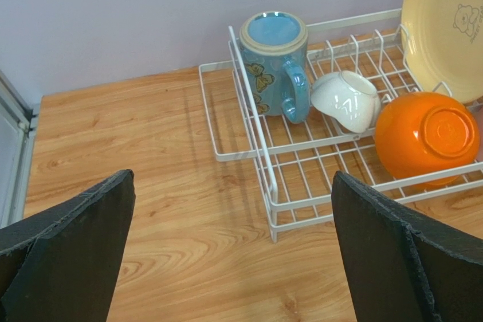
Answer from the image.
Which side of the fingers is the rack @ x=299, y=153 on, and how far over?
a: left by 0.090m
b: right by 0.090m
b: right by 0.090m
What advance is still needed to bring the fingertips level with the small white bowl @ x=345, y=97?
a: 0.244m
b: 0.516m
a: 0.244m
right shift needed to reach the small white bowl @ x=345, y=97?
a: Yes
b: No
a: Yes
How much further along its pointing direction must the tool tip go to reach the level of the orange bowl @ x=426, y=131?
a: 0.409m
b: 0.178m
c: 0.270m
d: 0.621m
b: 0.178m
By how much should the gripper move forward to bring its tips level with the rack?
a: 0.403m
b: 0.238m
c: 0.681m
b: 0.238m
how far ahead along the gripper direction is the blue mug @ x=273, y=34
a: 0.163m
b: 0.554m
c: 0.089m
d: 0.301m
d: 0.301m
